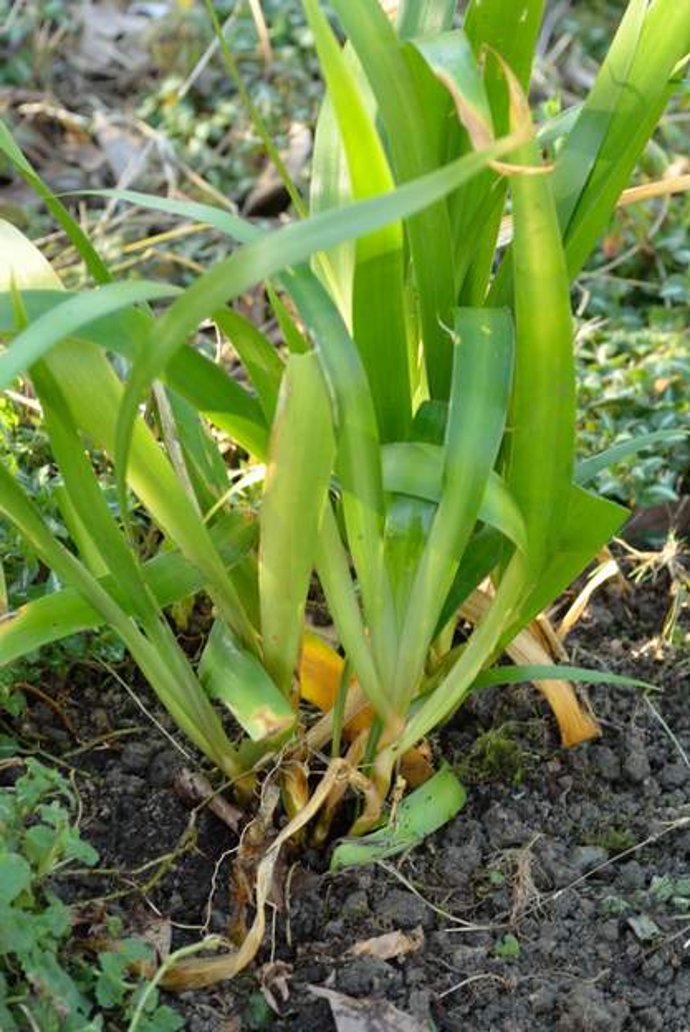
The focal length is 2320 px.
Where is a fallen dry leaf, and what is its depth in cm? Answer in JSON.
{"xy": [389, 945], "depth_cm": 119.2}
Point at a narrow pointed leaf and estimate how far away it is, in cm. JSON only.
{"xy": [292, 511], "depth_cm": 109.5}
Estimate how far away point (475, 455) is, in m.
1.085
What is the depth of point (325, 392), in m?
1.046
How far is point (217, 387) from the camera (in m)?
1.113
